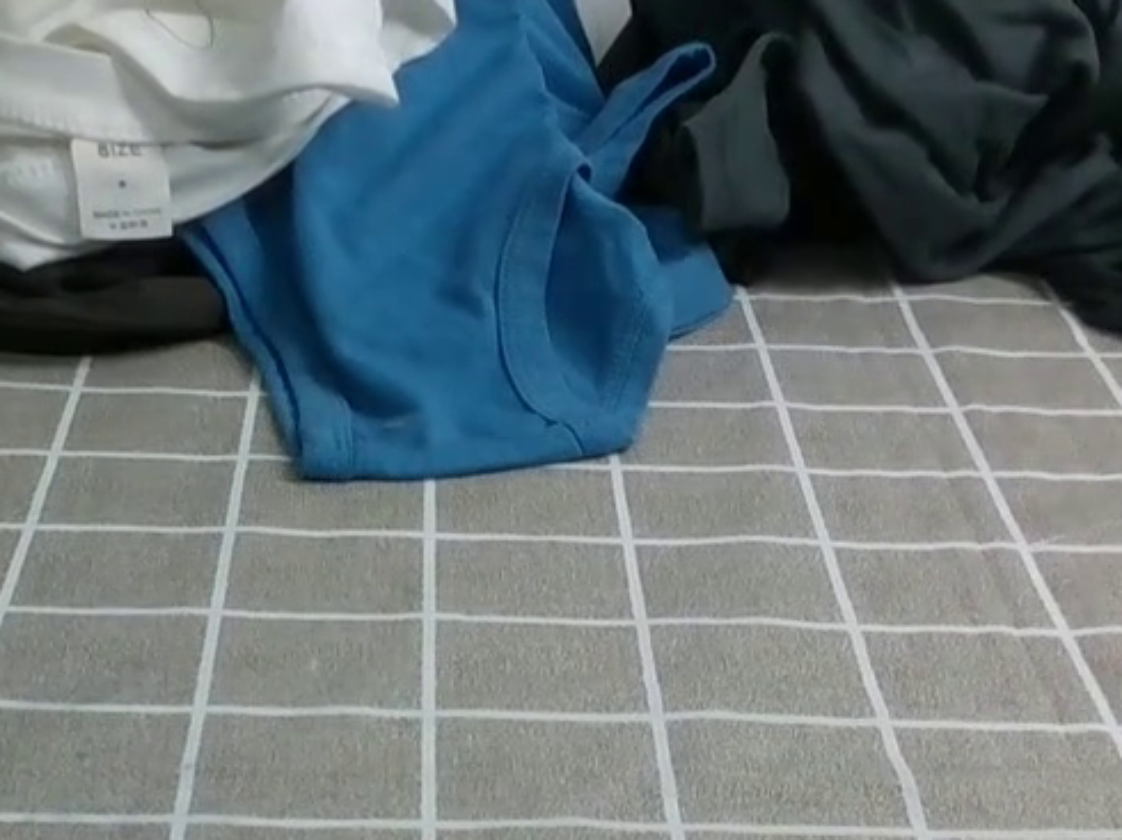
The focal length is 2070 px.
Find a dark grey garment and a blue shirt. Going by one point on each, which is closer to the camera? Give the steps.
Dark grey garment: pixel (1010, 88), depth ~ 63.7 cm
Blue shirt: pixel (449, 259), depth ~ 57.2 cm
Depths: 57.2 < 63.7
Answer: blue shirt
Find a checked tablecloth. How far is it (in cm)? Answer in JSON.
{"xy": [990, 831], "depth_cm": 41.8}
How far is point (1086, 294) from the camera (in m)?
0.66
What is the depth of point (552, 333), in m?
0.57
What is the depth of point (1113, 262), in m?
0.66
